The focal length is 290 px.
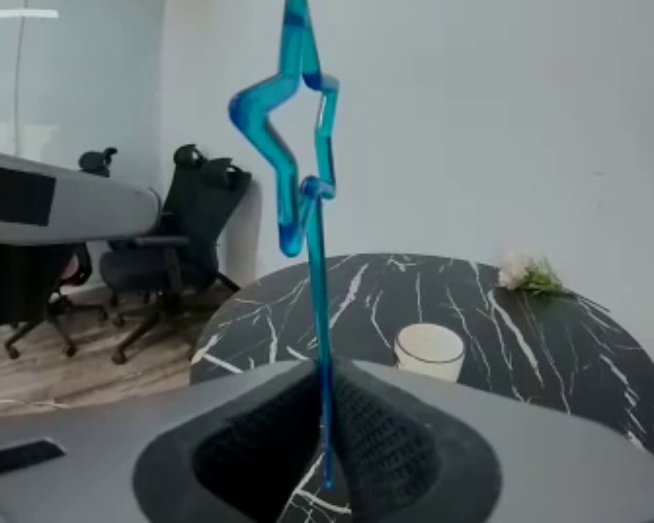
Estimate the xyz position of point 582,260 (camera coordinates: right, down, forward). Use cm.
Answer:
(67.6, 2.0, 64.6)

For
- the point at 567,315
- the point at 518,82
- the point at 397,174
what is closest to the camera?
the point at 567,315

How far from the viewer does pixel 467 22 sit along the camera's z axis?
654mm

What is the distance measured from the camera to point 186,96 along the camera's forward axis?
6.694ft

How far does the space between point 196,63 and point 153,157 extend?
0.875 m

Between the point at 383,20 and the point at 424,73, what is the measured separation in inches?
11.00

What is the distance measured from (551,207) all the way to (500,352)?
464mm

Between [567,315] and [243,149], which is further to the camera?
[243,149]

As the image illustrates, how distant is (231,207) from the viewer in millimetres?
1691

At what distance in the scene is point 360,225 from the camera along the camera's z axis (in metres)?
1.160

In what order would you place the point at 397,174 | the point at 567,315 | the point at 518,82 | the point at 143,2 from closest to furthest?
the point at 567,315 < the point at 518,82 < the point at 397,174 < the point at 143,2

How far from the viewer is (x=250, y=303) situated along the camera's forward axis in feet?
2.089

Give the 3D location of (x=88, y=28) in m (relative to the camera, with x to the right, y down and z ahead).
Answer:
(-1.805, -1.657, 1.414)

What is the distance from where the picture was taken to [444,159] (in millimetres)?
851

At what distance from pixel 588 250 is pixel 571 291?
0.120 metres

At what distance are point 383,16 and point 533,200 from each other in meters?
0.807

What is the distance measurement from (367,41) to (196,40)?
5.868ft

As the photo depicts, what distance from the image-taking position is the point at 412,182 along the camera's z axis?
94.8cm

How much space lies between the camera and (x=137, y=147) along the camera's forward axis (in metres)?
2.087

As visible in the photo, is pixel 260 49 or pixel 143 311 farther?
pixel 143 311

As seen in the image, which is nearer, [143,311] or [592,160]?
[592,160]

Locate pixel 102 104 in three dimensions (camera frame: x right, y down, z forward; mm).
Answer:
(-1751, -1150, 1745)

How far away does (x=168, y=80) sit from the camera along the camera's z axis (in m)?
2.007
